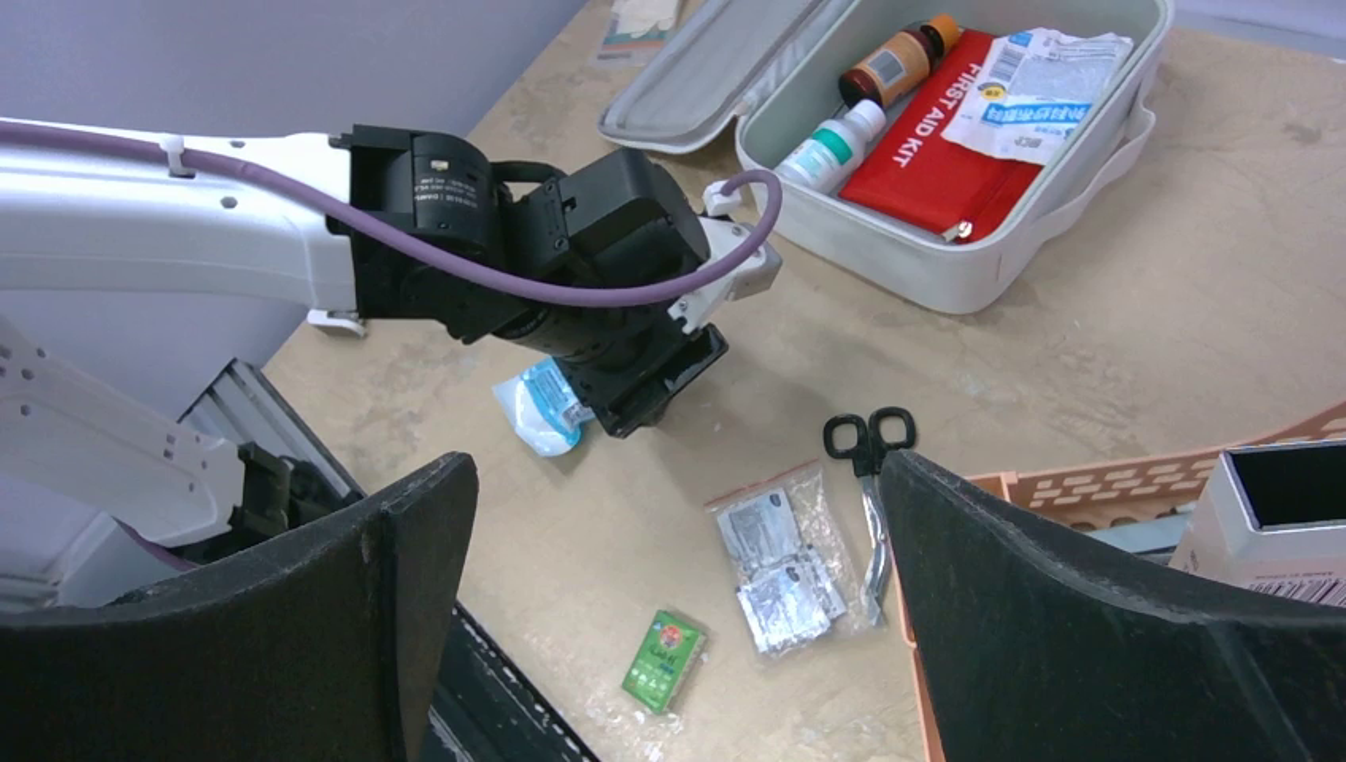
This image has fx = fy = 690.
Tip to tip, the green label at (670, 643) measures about 6 cm.
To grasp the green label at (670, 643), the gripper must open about 3 cm.
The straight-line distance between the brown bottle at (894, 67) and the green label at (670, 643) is 47 cm.
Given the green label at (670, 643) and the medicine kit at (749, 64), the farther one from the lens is the medicine kit.
